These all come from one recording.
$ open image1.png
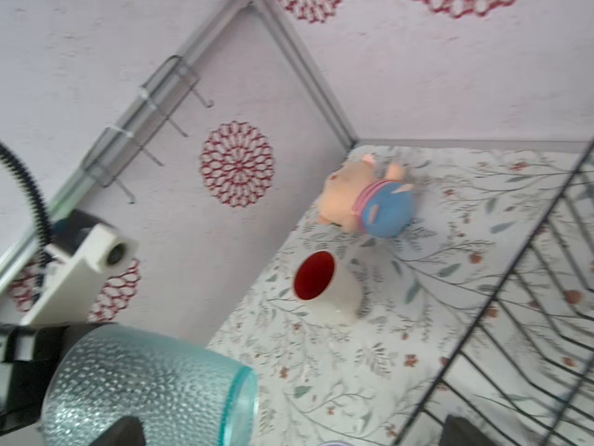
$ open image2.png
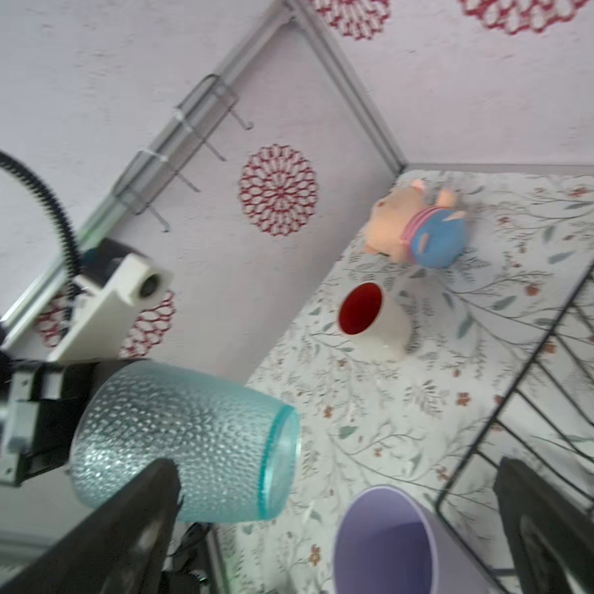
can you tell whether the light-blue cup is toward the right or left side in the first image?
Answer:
Left
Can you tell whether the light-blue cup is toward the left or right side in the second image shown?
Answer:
Left
